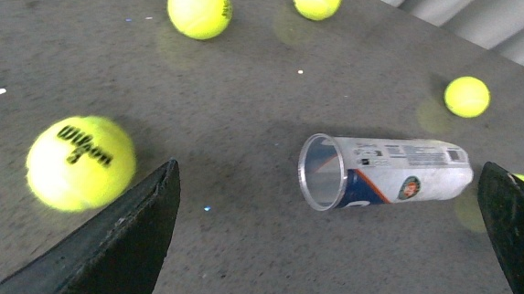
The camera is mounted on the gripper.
Question: how much do we shift the wrist sideways to center the fingers on the can at <344, 172>
[inches]
Answer: Right 1.5 inches

Question: how much to nudge the hand left or right for the tennis ball at <82, 159>
[inches]
Answer: Left 5.7 inches

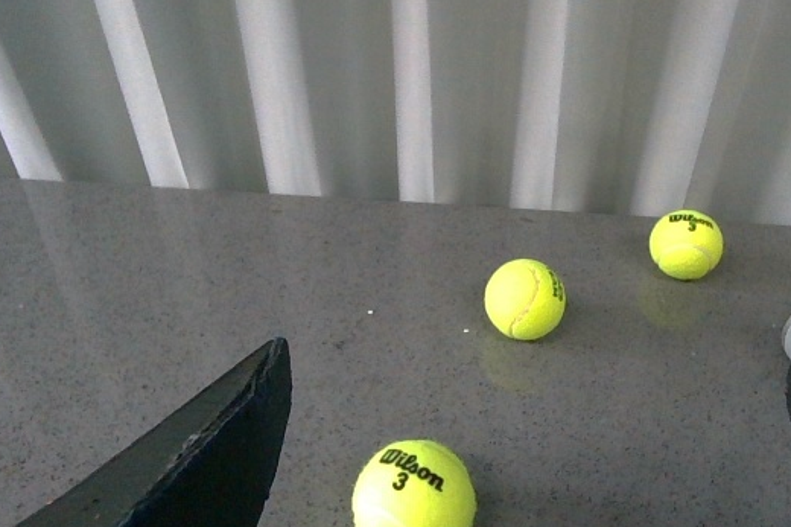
Question: how much do we shift the wrist sideways to center the fingers on the tennis ball at <412, 503>
[inches]
Answer: Left 1.7 inches

